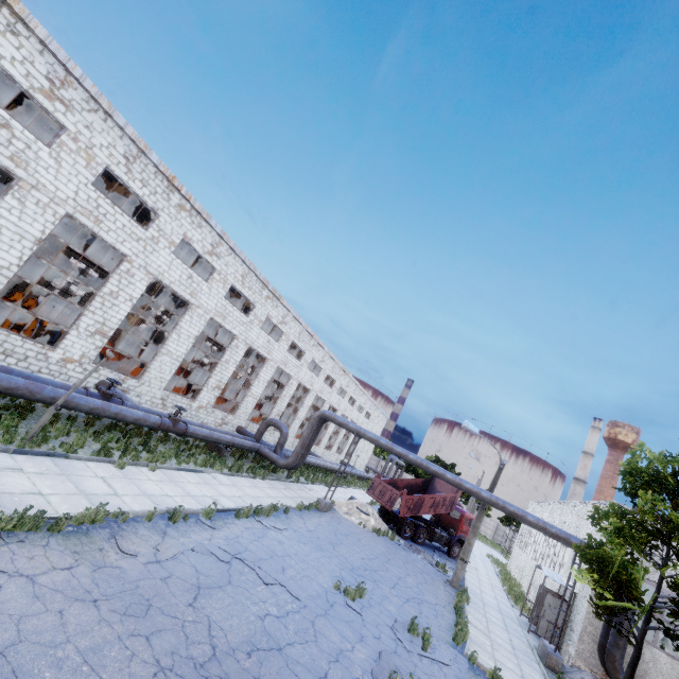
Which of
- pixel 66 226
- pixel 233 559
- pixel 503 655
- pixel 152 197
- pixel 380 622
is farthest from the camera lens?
pixel 66 226

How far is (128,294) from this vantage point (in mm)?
16594

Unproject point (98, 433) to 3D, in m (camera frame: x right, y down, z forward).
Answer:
(-9.25, 3.60, 13.02)

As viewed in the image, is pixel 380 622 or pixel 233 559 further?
pixel 380 622

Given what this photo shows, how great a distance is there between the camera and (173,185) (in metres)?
16.5

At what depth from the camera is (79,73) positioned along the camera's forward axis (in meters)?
12.3

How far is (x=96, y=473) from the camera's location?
10180 mm

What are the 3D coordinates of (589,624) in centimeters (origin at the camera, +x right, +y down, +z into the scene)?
(1180, 1345, 1603)

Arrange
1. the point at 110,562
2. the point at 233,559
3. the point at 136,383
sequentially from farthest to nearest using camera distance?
the point at 136,383 → the point at 233,559 → the point at 110,562

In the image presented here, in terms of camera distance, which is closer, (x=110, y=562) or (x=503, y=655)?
(x=110, y=562)

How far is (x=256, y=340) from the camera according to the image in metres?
25.6

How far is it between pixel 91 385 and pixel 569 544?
23.9 meters

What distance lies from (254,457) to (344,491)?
38.4 feet

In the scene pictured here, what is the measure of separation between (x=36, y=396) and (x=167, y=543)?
6.72 m

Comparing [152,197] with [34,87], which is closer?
[34,87]

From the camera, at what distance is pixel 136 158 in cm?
1496

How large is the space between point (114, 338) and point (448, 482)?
34323mm

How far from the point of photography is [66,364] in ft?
50.2

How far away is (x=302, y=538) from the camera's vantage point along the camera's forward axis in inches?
552

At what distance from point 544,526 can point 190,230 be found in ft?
76.4

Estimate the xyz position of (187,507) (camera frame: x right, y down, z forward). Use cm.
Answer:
(-501, 554, 1118)

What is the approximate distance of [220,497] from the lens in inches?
535

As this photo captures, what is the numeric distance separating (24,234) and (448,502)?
29315mm
